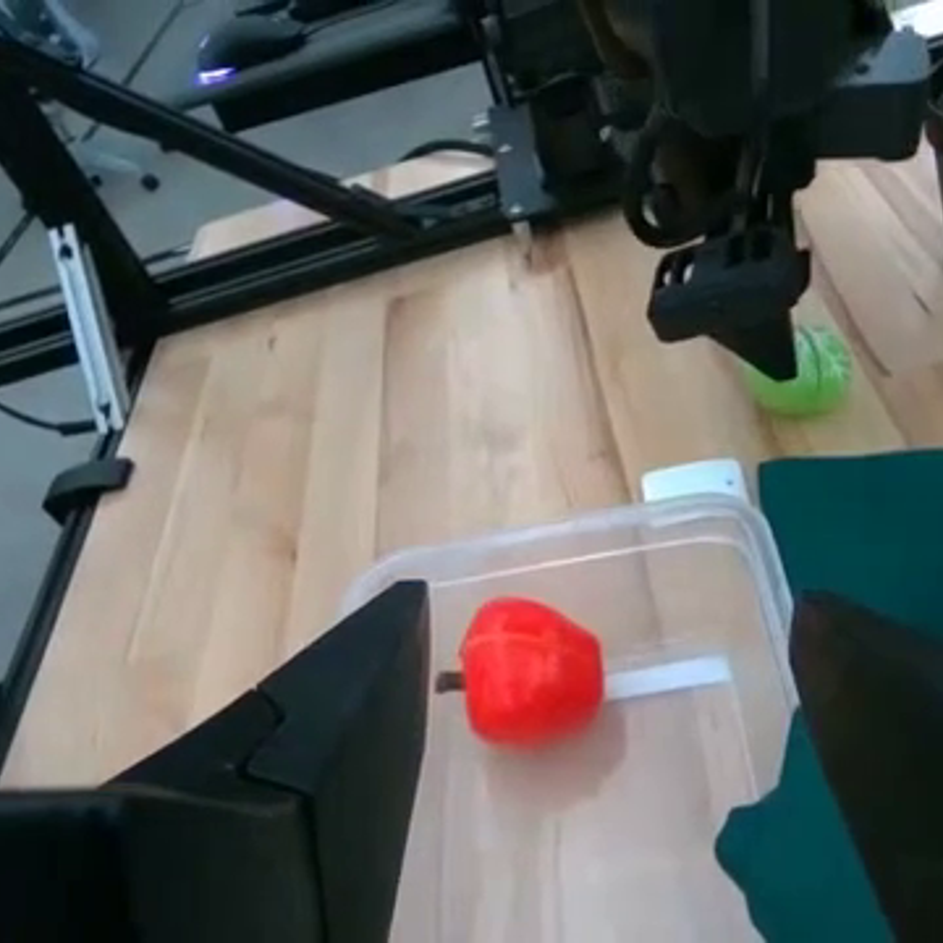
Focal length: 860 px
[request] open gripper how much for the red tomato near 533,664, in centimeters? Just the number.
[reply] 5.4
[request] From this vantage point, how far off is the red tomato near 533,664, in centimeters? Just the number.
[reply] 32.3
